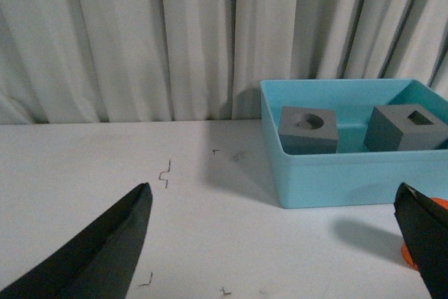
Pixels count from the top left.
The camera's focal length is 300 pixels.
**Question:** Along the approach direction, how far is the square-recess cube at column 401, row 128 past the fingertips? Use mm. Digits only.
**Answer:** 319

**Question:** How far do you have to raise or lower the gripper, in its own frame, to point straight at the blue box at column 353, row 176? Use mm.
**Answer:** 187 down

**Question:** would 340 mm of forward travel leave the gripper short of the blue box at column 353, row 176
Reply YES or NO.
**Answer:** NO

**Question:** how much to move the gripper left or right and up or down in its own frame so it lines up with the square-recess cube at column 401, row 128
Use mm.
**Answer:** 242 right, 169 down

